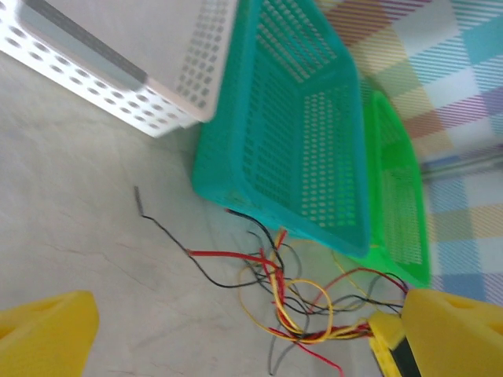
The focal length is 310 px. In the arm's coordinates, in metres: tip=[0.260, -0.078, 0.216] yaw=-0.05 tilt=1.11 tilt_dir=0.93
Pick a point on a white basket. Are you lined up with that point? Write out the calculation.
White basket: pixel (145, 59)
Going straight down, the gripper lands at: (36, 310)
Gap right in the image ≈ 0.043 m
Gap up in the image ≈ 0.251 m
Image right, in the arm's axes = (cos(yaw), sin(yaw)) = (cos(-0.05), sin(-0.05)) = (0.999, -0.050)
Image up, in the arm's axes = (-sin(yaw), cos(yaw)) = (0.050, 0.999)
Move = gap right * image right + gap up * image up = 0.043 * (0.999, -0.050) + 0.251 * (0.050, 0.999) = (0.056, 0.249) m
New position = tip + move = (0.260, -0.078) + (0.056, 0.249) = (0.316, 0.171) m
Length of the move = sqrt(0.056^2 + 0.249^2) = 0.255 m
Lined up (within 0.02 m)? 0.255 >= 0.02, so no
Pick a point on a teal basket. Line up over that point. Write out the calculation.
Teal basket: pixel (280, 159)
Going straight down, the gripper lands at: (36, 310)
Gap right in the image ≈ 0.276 m
Gap up in the image ≈ 0.219 m
Image right, in the arm's axes = (cos(yaw), sin(yaw)) = (cos(-0.05), sin(-0.05)) = (0.999, -0.050)
Image up, in the arm's axes = (-sin(yaw), cos(yaw)) = (0.050, 0.999)
Move = gap right * image right + gap up * image up = 0.276 * (0.999, -0.050) + 0.219 * (0.050, 0.999) = (0.287, 0.205) m
New position = tip + move = (0.260, -0.078) + (0.287, 0.205) = (0.547, 0.127) m
Length of the move = sqrt(0.287^2 + 0.205^2) = 0.353 m
Lined up to begin with (within 0.02 m)? 0.353 >= 0.02, so no
